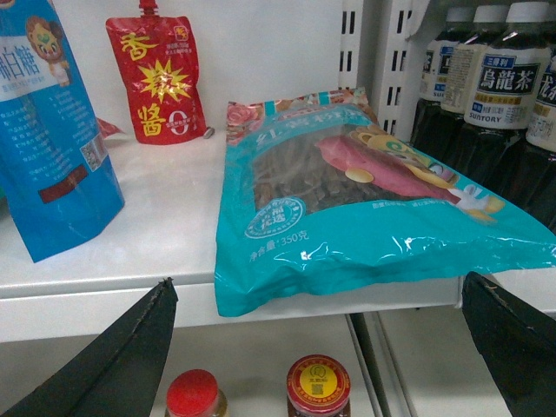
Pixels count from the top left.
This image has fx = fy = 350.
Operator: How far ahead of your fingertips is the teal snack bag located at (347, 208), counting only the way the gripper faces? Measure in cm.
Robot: Approximately 11.2 cm
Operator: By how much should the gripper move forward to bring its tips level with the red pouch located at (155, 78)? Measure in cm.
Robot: Approximately 37.6 cm
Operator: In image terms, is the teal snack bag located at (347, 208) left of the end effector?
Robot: Nope
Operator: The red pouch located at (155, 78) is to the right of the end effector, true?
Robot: Nope
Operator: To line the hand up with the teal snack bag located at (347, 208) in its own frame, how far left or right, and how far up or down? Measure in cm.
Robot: 3.0 cm right, then 3.4 cm down
